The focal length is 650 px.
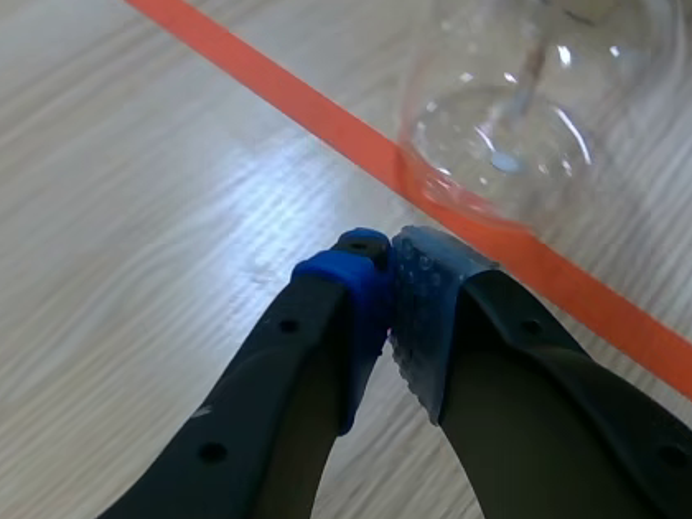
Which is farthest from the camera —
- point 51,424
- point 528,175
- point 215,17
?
point 215,17

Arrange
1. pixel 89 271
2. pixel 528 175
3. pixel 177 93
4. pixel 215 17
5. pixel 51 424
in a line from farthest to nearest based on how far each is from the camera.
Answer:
pixel 215 17
pixel 177 93
pixel 528 175
pixel 89 271
pixel 51 424

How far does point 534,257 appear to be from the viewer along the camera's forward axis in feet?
0.818

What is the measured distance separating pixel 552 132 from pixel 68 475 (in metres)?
0.210

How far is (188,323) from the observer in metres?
0.228

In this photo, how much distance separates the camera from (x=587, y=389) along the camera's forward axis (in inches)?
3.05

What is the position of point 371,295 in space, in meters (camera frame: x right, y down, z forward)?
(0.004, 0.006, 0.114)

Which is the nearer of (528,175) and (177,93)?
(528,175)

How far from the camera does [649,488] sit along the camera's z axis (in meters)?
0.063

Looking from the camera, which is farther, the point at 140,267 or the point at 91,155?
the point at 91,155

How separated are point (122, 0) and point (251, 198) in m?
0.138

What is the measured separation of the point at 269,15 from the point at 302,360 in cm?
26.4

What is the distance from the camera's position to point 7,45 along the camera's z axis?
29.3cm

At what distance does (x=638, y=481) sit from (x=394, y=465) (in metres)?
0.151

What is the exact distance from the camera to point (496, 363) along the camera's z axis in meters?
0.092

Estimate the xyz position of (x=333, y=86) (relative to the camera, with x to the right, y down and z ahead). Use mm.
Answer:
(-6, -78, 289)

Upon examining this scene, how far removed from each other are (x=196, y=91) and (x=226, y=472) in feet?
0.800

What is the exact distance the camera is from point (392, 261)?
123 mm

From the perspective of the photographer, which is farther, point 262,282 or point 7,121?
point 7,121

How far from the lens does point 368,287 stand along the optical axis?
11.2 cm

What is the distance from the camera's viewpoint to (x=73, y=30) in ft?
0.985

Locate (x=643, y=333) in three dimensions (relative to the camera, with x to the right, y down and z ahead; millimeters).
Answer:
(107, 27, 235)
